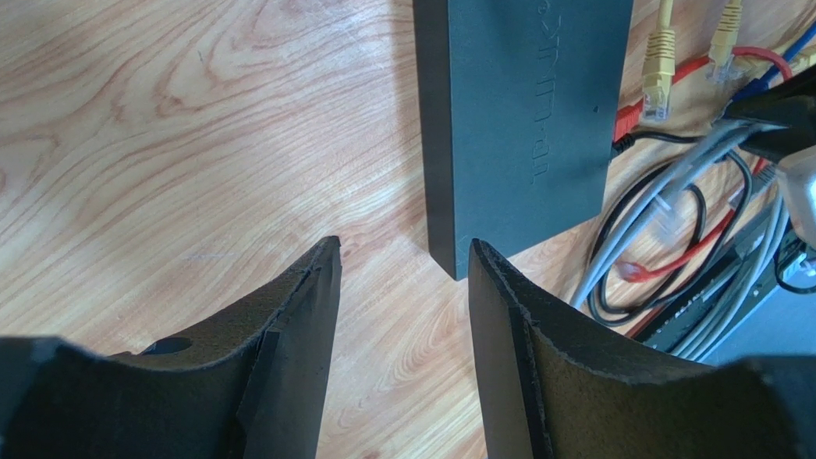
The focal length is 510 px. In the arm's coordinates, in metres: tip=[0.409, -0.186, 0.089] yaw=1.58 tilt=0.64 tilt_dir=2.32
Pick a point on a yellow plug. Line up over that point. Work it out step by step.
Yellow plug: at (661, 51)
Going straight down, the gripper lands at: (315, 161)
Gap right in the picture: about 0.170 m
Gap up in the picture: about 0.035 m
Picture right, in the arm's axes = (cos(yaw), sin(yaw)) = (cos(1.58), sin(1.58)) = (-0.009, 1.000)
Picture up, in the arm's axes = (-sin(yaw), cos(yaw)) = (-1.000, -0.009)
Move = gap right * picture right + gap up * picture up = 0.170 * (-0.009, 1.000) + 0.035 * (-1.000, -0.009) = (-0.037, 0.170) m
Target = tip + move = (0.409, -0.186) + (-0.037, 0.170) = (0.372, -0.016) m
Distance to move = sqrt((-0.037)^2 + 0.170^2) = 0.174 m
Lined up before the move (within 0.02 m)? 0.174 >= 0.02, so no
